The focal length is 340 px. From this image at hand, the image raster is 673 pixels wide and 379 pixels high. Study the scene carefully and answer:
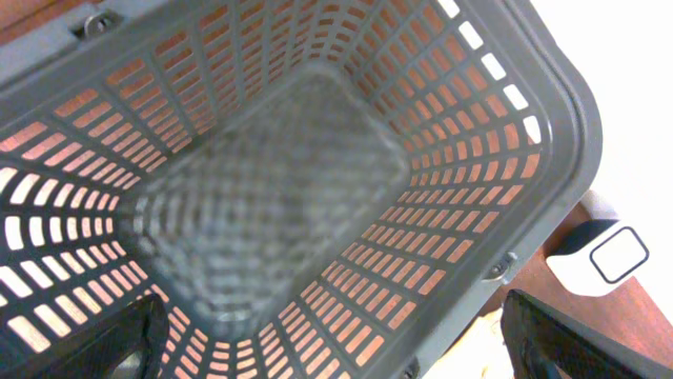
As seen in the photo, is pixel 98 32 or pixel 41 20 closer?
pixel 98 32

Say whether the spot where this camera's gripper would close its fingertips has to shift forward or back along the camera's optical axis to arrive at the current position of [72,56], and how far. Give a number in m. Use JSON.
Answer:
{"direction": "forward", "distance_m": 0.101}

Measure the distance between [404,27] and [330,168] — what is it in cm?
20.3

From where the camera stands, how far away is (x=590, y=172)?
272 mm

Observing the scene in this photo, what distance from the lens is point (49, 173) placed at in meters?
0.267

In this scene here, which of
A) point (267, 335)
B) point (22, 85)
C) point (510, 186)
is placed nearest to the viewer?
point (22, 85)

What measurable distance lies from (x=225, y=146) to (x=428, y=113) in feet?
0.851

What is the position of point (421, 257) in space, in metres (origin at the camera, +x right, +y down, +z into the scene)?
(0.078, 0.063, 0.321)

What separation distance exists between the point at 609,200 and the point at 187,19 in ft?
2.284

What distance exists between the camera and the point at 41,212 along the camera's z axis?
0.279 m

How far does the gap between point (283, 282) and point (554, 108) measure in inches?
14.06

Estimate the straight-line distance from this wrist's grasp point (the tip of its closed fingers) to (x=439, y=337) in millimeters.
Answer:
167

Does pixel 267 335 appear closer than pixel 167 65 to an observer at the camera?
No

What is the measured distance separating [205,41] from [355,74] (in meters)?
0.245

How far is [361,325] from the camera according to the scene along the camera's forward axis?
285 millimetres

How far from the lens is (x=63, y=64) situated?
0.195m

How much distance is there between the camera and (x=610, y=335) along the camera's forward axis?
62.9cm

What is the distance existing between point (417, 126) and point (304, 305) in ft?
0.875

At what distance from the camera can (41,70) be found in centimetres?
19.2

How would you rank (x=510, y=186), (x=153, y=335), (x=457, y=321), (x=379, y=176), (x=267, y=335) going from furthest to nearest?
(x=379, y=176) > (x=267, y=335) > (x=510, y=186) > (x=457, y=321) > (x=153, y=335)

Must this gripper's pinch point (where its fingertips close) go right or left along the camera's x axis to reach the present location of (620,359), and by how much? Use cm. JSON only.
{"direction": "right", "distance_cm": 5.3}

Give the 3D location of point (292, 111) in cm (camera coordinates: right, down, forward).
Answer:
(-6.2, -10.9, 47.0)

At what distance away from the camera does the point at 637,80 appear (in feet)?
1.439

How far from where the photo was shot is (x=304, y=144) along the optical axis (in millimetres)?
471

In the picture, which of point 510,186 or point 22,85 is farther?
point 510,186

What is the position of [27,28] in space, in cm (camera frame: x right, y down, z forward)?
(-36.9, -19.2, 40.3)

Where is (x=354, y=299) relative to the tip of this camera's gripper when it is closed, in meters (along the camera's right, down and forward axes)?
(0.018, 0.072, 0.237)
